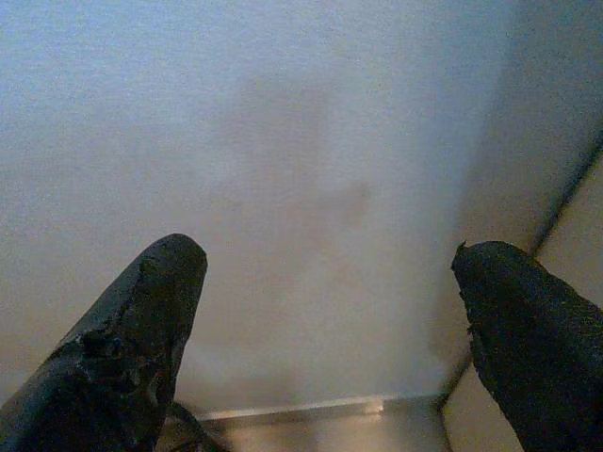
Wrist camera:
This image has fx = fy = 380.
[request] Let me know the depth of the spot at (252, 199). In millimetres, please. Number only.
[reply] 295
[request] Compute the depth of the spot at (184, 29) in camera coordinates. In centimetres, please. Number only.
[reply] 20.1
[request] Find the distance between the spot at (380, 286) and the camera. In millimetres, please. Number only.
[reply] 408
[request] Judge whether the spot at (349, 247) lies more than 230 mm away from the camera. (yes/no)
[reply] Yes
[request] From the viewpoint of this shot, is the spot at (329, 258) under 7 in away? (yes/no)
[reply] No
